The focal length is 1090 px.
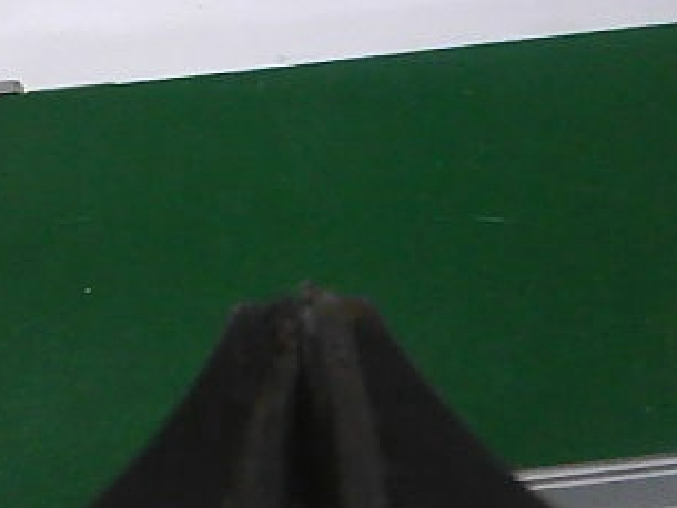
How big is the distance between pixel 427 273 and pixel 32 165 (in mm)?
137

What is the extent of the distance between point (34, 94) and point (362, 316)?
29.3cm

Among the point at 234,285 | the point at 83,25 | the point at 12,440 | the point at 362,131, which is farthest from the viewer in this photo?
the point at 83,25

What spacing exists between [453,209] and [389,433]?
0.27 meters

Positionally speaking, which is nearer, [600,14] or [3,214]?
[3,214]

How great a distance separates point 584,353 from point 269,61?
19.9 cm

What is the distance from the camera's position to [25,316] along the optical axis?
0.34 m

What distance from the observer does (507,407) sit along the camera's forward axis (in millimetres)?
328

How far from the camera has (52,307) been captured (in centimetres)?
34.2

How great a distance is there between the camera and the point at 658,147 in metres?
0.36

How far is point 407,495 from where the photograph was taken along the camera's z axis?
79 mm

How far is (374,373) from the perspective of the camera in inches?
3.87

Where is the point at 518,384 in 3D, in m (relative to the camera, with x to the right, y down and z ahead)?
(0.053, 0.038, 0.330)

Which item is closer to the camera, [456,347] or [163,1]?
[456,347]

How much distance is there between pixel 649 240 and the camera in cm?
35.0

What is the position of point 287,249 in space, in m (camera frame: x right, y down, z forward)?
(-0.016, -0.001, 0.350)

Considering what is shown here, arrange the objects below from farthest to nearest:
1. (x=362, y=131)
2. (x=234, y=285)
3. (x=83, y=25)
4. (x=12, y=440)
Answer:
(x=83, y=25), (x=362, y=131), (x=234, y=285), (x=12, y=440)

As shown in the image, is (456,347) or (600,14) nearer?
(456,347)

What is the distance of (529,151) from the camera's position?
0.36 m

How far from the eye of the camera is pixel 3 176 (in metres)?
0.36

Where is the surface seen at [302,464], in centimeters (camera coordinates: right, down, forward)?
(-0.3, 2.0, 10.6)

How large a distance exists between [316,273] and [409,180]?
0.04 m

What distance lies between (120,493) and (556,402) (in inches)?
10.29
